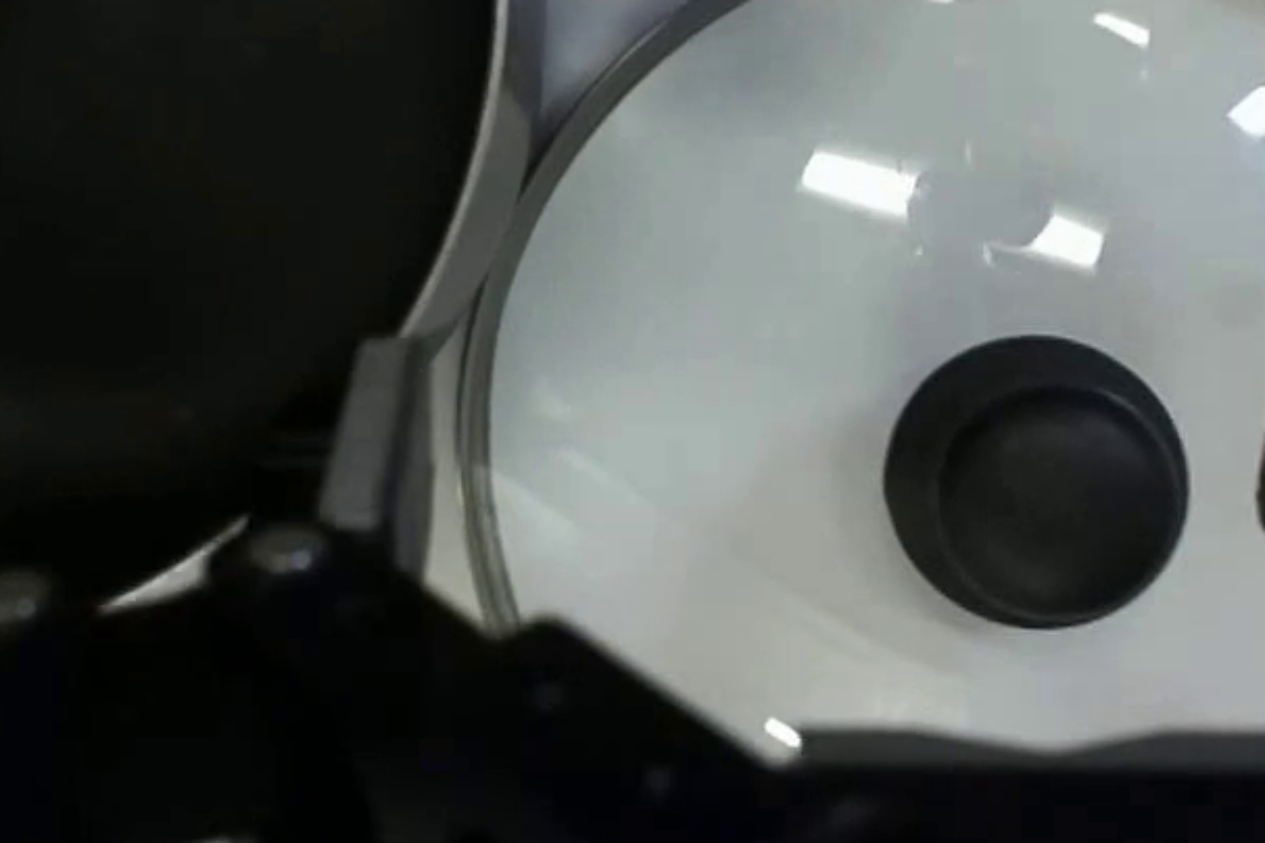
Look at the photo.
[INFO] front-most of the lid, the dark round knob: dark round knob
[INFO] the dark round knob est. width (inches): 2.3
